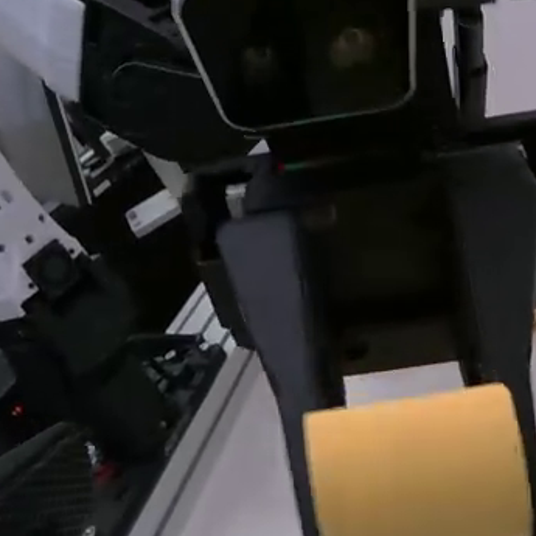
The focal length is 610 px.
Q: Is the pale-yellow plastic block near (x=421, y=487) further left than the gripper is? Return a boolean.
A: False
